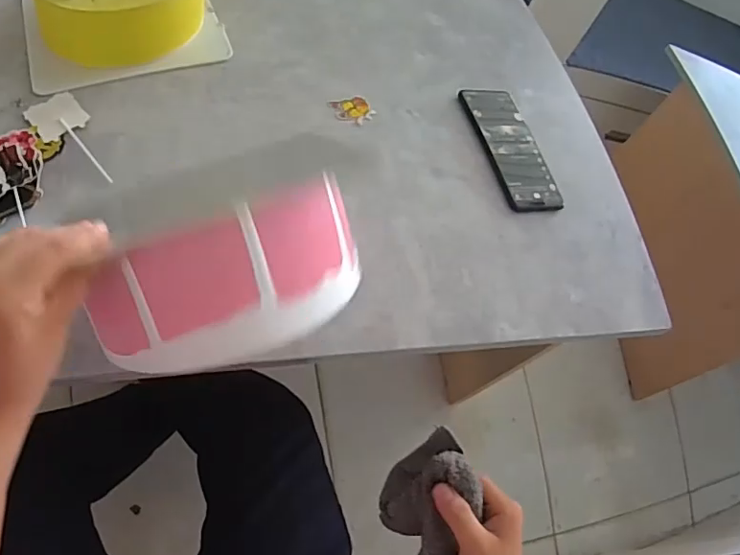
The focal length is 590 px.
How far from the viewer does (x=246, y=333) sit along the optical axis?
31.1 centimetres

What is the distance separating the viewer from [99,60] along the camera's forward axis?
1.751ft

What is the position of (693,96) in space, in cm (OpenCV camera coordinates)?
(59.1, -33.8, 90.5)

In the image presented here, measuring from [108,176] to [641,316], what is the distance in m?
0.56

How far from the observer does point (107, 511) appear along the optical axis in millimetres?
772

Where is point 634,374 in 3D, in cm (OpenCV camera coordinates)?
(56.0, 17.1, 113.2)

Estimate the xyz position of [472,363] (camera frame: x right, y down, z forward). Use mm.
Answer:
(183, 144, 1025)

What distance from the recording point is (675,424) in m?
1.20

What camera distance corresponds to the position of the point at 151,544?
784 mm

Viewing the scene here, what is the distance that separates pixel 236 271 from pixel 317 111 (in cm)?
32.7

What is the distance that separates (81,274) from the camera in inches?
10.18

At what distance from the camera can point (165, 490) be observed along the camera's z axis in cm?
80.8

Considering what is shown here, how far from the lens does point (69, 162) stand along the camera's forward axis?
47.9 centimetres

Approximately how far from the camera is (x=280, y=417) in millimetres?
617
